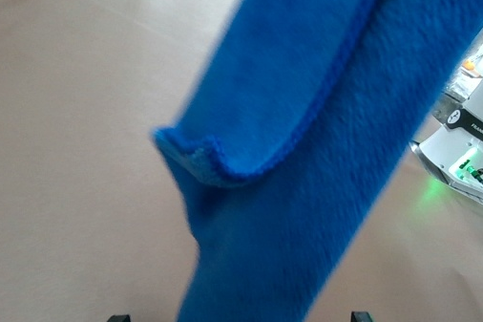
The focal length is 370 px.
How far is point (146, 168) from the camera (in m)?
0.404
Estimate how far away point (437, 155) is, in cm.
87.4
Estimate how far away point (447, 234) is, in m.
0.642
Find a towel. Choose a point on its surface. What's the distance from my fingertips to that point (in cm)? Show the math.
Where the fingertips would meet: pixel (243, 320), depth ≈ 16.4 cm
Towel: pixel (343, 45), depth ≈ 12.2 cm
Ahead = object depth - fingertip depth = 12.2 - 16.4 = -4.2 cm
Right of the fingertips ≈ 3.6 cm
Down from the fingertips ≈ -10.7 cm
Distance = sqrt(ahead^2 + right^2 + down^2) = sqrt((-4.2)^2 + 3.6^2 + (-10.7)^2) = 12.0 cm
